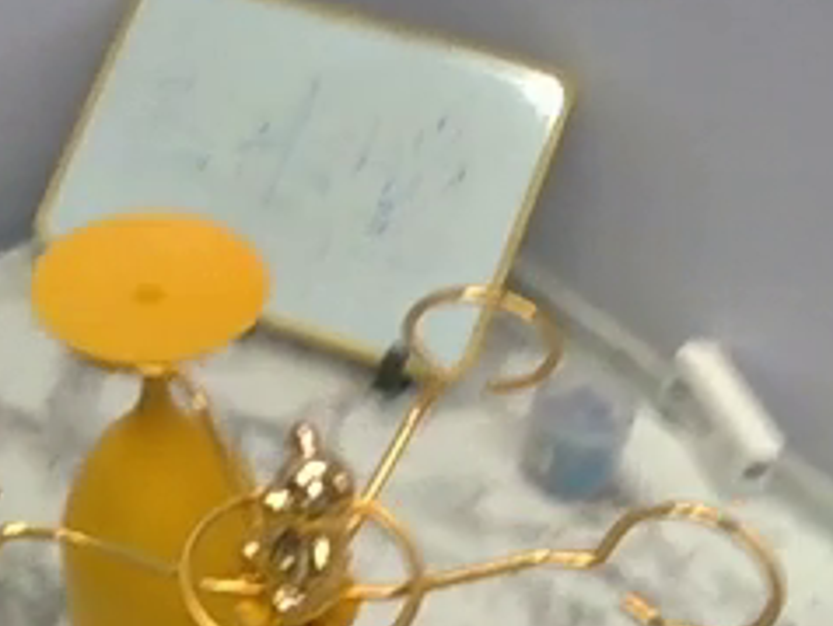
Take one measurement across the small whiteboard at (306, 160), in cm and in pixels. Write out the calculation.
Physical size ≈ 29.4 cm
Endpoints: (97, 84), (518, 238)
Apparent size = √((518 − 97)² + (238 − 84)²) = 448 px
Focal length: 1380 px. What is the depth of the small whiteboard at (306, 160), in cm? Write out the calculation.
Distance = focal length × physical size ÷ apparent size = 1380 × 29.4 ÷ 448 = 90.6 cm
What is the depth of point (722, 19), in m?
0.744
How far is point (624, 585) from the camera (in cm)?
76.4
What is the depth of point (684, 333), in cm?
87.4
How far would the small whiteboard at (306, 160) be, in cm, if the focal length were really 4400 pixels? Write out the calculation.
Distance = focal length × physical size ÷ apparent size = 4400 × 29.4 ÷ 448 = 288.8 cm
